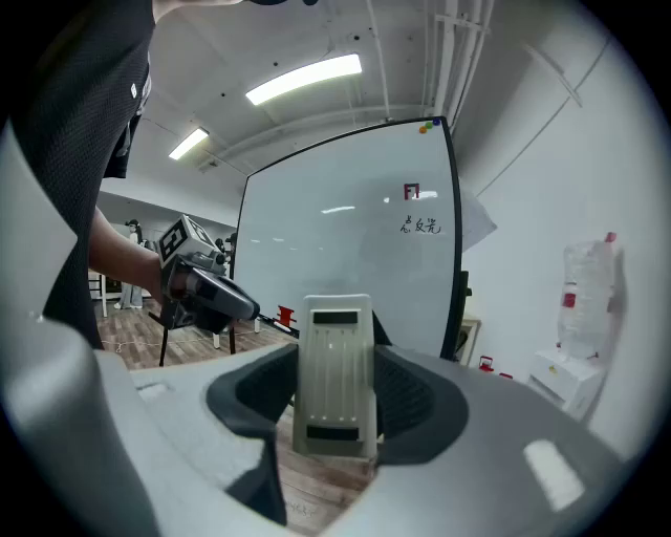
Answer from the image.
1. Distance from the spot at pixel (x=286, y=357) to the pale eraser located at (x=334, y=362)? No need to be exact.
Approximately 3 cm.
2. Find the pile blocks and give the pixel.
I can't see the pile blocks here.
3. Which is farther from the spot the photo was taken from, the spot at pixel (x=296, y=125) or the spot at pixel (x=386, y=217)?
Probably the spot at pixel (x=296, y=125).
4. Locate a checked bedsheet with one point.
I can't spot any checked bedsheet.
5. What's the camera depth reading for the marked whiteboard located at (x=336, y=245)? No need to be exact.
I'd estimate 60 cm.
6. How far into the scene is the spot at pixel (x=304, y=264), counting from the camera? No need to be exact.
Its depth is about 68 cm.
